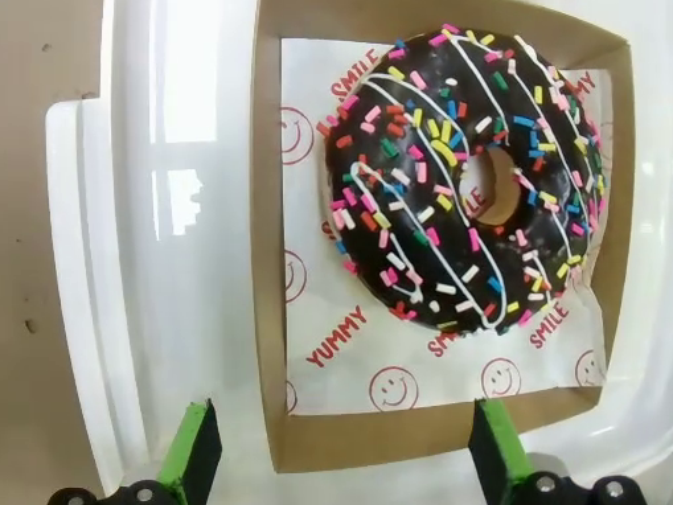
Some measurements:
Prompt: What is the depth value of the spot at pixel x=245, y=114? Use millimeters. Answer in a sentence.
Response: The depth of the spot at pixel x=245, y=114 is 141 millimeters.

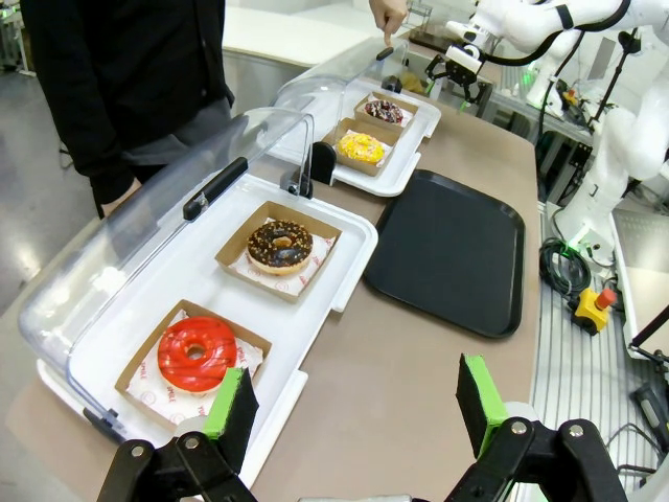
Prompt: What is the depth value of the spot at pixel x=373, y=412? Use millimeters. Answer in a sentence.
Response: The depth of the spot at pixel x=373, y=412 is 423 millimeters.

